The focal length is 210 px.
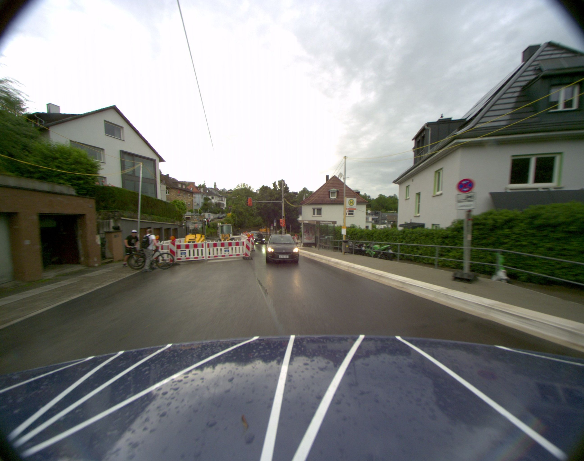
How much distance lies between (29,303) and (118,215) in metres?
8.41

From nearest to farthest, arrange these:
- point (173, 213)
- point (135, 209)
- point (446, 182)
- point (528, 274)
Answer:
point (528, 274)
point (446, 182)
point (135, 209)
point (173, 213)

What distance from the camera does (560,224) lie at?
5931 mm

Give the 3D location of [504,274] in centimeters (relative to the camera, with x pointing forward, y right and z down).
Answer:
(597, 614, 120)

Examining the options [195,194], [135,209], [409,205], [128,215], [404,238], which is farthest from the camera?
[195,194]

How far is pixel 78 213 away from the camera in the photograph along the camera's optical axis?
8.58 metres

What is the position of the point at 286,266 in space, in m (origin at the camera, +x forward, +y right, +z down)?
(9.88, -0.32, 1.61)

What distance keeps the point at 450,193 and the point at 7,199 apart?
16.3m

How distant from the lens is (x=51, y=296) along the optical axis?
19.0 feet

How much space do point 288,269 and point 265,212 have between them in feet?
85.9

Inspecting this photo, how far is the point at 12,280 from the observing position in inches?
247

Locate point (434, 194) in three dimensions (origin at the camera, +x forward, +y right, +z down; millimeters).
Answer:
(11679, 8061, -2186)

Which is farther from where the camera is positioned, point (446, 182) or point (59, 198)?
point (446, 182)

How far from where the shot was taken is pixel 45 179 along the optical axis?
10.7 metres

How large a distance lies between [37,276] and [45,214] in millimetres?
2100

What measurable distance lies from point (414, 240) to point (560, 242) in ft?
16.5

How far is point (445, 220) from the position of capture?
10353 millimetres

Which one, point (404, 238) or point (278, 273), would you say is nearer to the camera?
point (278, 273)

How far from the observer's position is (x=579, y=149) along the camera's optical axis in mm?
7957

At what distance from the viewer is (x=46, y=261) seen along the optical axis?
8.25m

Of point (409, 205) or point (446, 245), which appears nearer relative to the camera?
point (446, 245)

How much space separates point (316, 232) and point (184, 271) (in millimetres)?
13377

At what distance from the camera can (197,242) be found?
1291cm
